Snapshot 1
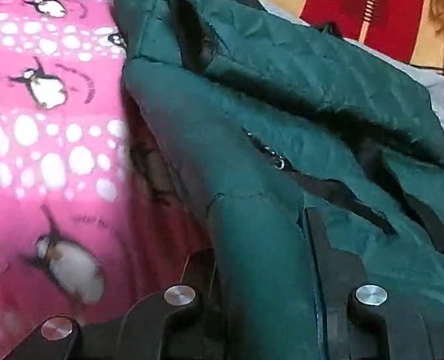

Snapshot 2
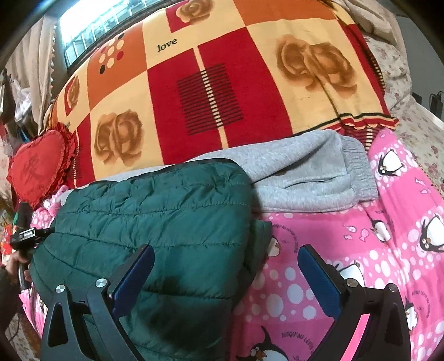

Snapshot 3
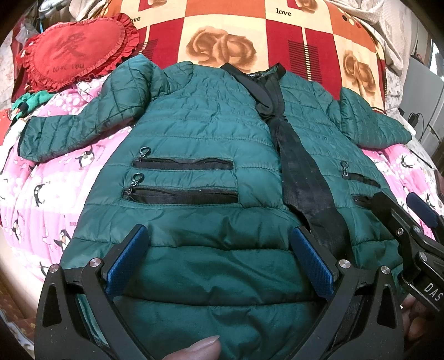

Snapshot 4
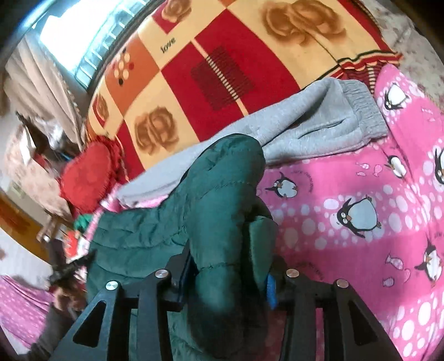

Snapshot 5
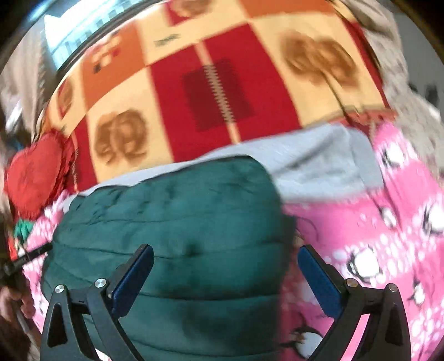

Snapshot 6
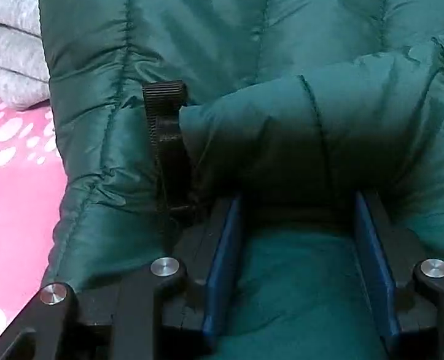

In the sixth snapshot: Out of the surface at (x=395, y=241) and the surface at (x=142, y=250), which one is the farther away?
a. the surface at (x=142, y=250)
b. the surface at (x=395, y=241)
a. the surface at (x=142, y=250)
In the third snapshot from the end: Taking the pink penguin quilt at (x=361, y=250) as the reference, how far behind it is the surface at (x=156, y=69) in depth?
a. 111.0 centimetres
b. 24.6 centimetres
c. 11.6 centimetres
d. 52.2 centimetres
b. 24.6 centimetres
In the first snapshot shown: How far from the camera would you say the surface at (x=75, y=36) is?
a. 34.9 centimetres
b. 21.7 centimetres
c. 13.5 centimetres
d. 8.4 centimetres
a. 34.9 centimetres
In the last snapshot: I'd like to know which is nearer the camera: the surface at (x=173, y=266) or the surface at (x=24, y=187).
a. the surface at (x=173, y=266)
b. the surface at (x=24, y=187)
a. the surface at (x=173, y=266)
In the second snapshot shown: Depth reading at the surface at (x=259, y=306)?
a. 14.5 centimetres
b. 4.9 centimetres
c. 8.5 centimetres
a. 14.5 centimetres
